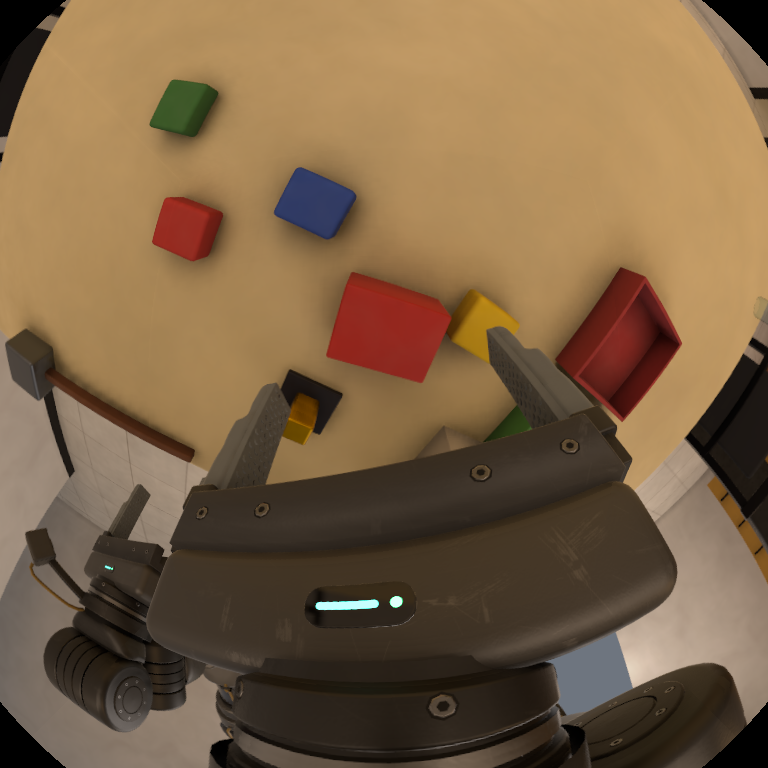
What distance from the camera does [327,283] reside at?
24.4 centimetres

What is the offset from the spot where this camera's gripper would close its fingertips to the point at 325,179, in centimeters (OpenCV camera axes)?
(-4.1, -13.9, 2.4)

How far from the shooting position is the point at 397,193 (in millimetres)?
206

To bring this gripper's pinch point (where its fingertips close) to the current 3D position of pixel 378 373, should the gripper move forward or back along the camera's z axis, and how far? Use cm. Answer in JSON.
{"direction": "forward", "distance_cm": 13.9}

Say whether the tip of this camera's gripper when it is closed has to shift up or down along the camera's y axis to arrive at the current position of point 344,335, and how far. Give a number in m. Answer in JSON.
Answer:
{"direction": "up", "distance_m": 0.029}

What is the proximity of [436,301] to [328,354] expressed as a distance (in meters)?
0.099

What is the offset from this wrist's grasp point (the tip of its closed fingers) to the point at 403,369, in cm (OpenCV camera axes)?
(1.6, -0.5, 8.0)

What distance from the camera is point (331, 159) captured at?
18.8cm

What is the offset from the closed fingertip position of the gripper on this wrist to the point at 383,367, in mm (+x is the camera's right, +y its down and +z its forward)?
(1, -7, 79)

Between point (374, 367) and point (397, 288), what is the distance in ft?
0.219

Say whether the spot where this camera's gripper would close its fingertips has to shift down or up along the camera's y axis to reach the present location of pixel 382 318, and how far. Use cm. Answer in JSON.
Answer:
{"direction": "up", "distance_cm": 4.0}

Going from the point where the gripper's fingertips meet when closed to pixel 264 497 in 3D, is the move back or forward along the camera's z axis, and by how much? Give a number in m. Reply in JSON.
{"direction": "back", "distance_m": 0.086}

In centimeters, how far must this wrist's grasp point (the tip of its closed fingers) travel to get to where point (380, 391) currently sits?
15.0

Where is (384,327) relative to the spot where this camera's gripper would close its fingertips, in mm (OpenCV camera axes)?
(1, -35, 62)

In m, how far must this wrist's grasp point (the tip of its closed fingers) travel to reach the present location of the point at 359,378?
0.143

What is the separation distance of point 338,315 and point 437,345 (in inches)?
3.02

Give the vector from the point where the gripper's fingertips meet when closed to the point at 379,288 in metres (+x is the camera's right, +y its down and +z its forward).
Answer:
(-0.002, -0.064, 0.060)

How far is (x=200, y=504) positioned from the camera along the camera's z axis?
0.224 feet

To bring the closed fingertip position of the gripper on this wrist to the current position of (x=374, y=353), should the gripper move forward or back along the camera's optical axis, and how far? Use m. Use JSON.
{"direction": "forward", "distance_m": 0.072}

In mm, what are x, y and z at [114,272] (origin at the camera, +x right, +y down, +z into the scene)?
(-290, -120, 215)
